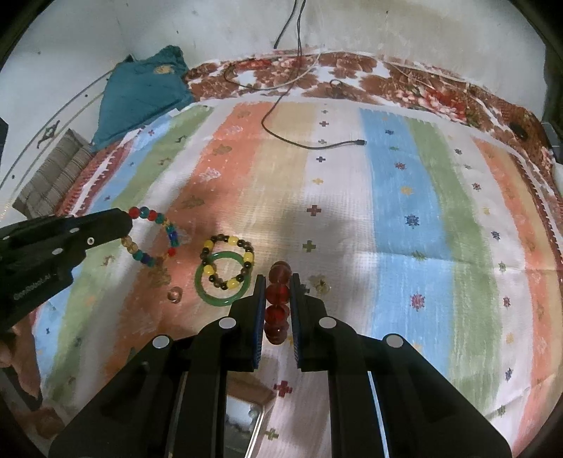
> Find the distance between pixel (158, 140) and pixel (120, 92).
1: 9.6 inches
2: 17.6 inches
2
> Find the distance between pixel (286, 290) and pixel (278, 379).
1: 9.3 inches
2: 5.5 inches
2
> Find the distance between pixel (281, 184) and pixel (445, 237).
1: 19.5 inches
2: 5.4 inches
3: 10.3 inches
3
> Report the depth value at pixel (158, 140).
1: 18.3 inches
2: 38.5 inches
1
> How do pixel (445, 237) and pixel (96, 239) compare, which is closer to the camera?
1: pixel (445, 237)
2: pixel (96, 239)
2
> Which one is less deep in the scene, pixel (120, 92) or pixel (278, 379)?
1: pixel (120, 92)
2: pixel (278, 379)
2
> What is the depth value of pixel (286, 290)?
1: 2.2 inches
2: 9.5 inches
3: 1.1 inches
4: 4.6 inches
4
